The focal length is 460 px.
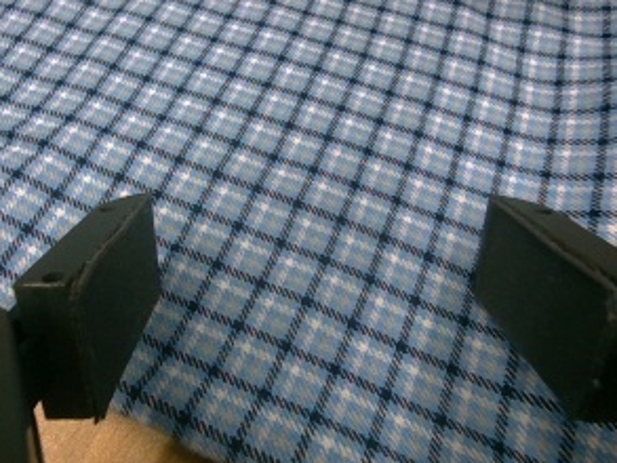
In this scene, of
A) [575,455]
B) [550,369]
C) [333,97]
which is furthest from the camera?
[333,97]

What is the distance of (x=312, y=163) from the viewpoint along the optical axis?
161 mm

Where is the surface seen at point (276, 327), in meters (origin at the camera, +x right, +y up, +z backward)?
(-0.010, -0.029, -0.138)

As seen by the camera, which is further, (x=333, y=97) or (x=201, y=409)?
(x=333, y=97)

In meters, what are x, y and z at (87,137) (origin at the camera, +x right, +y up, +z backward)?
(-0.081, 0.035, -0.163)

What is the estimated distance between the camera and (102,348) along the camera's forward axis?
0.075m

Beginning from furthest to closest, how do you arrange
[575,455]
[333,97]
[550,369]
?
[333,97], [575,455], [550,369]

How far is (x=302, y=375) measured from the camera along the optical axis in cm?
13.2

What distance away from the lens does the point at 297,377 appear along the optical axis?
132mm

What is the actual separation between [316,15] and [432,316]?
127mm

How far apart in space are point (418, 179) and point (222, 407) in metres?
0.097

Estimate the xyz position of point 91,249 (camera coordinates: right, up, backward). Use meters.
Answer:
(-0.037, -0.003, -0.077)

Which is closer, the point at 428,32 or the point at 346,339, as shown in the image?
the point at 346,339

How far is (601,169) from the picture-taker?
0.510ft

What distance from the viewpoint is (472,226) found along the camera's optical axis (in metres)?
0.155

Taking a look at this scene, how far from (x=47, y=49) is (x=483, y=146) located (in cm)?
17.4

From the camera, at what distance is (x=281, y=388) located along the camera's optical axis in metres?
0.131

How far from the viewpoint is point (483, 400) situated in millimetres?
132

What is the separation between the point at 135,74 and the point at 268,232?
86mm

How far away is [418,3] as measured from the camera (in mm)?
190

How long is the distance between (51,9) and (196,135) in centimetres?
9.1

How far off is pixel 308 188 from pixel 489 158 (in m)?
0.065
